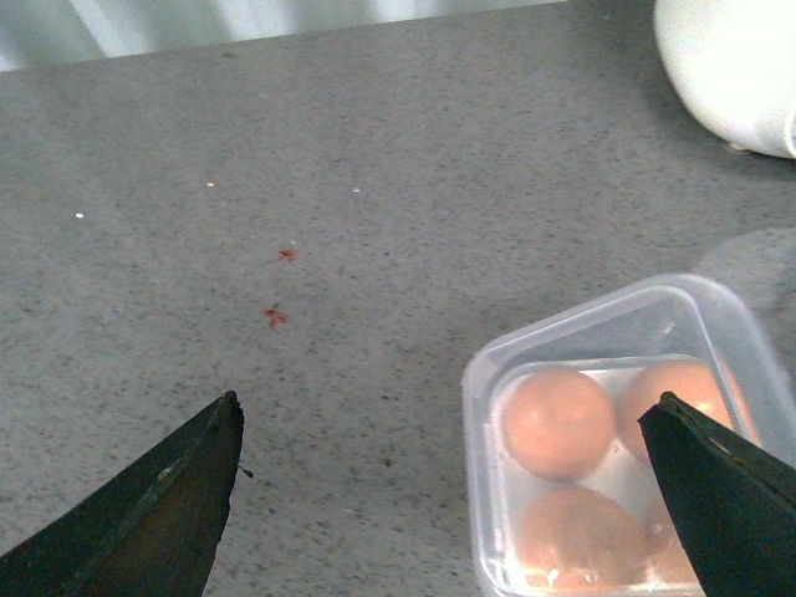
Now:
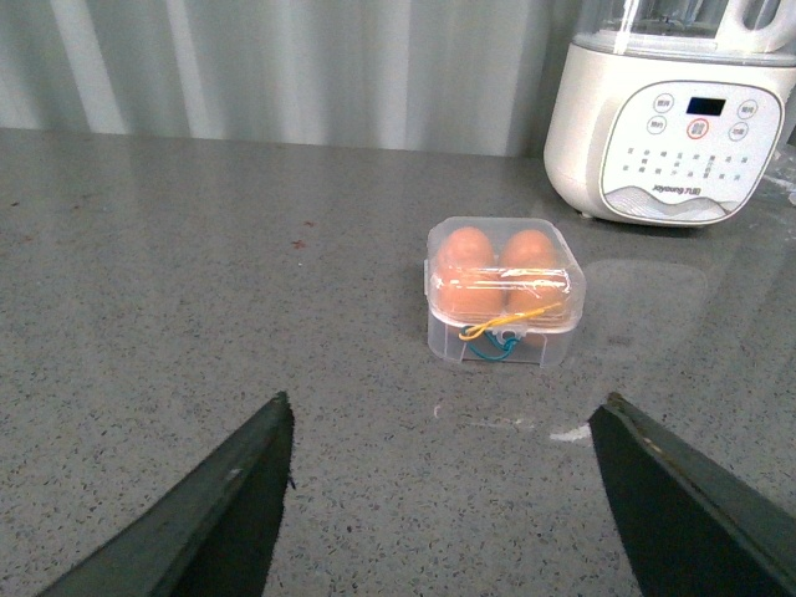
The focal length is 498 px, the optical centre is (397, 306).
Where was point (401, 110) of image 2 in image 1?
out of view
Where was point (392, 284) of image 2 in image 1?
[432, 408]
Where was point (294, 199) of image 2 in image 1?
[259, 189]
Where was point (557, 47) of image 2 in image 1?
out of view
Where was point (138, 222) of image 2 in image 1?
[40, 297]
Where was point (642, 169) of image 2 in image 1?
out of view
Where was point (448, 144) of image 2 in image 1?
[481, 2]
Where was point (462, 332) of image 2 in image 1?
out of view
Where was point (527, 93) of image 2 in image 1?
out of view
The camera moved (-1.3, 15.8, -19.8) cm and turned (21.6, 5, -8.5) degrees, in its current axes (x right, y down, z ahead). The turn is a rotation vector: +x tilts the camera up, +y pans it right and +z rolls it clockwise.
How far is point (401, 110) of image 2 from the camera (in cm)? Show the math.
Same point in image 1: out of view, so can't triangulate
Estimated depth ≈ 71.7 cm
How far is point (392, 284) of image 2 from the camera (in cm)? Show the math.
Same point in image 1: (432, 408)
Lens distortion: small
Corrected for the turn = (432, 408) rotated by (-21.6, -5, 8.5) degrees = (357, 632)
Disparity in y = 632 - 284 = 348 px
Pixels from centre = 632 - 306 = 326 px
Depth = (focal length · move down - pixels from centre · move ahead) / disparity = (498 · 15.8 - 326 · (-19.8)) / 348 = (7868.4 - (-6454.8)) / 348 = 14323.2 / 348 = 41.2 cm
